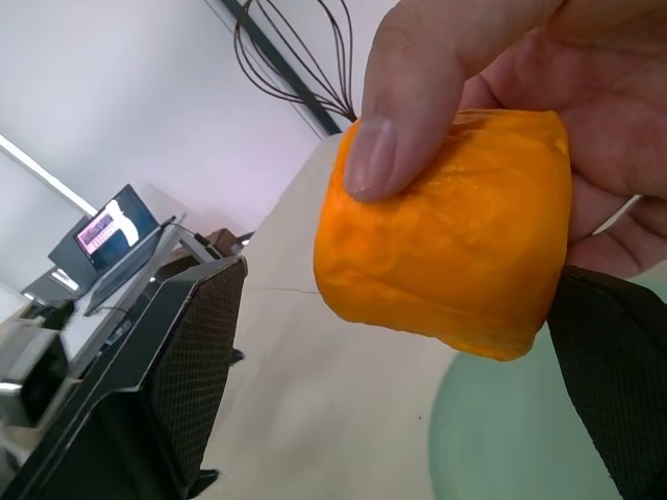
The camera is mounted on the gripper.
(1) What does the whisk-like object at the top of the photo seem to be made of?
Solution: Thin metal wire
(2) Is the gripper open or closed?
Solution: The gripper is open, with its two black jaws spread well apart.
(3) The spot seen at (449,235) is how far from the camera (centimeters)?
Solution: 8.3
(4) For this image, is the camera closer to the spot at pixel (621,201) or not, when compared with the spot at pixel (556,222)?
Solution: no
(5) Tell me which of the spot at pixel (560,163) and the spot at pixel (492,92) is more distant from the lens.
Solution: spot at pixel (492,92)
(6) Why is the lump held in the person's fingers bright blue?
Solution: The lump in the person's fingers isn't blue; it is bright orange.
(7) Is the spot at pixel (371,395) more remote from the camera than the spot at pixel (401,181)?
Solution: yes
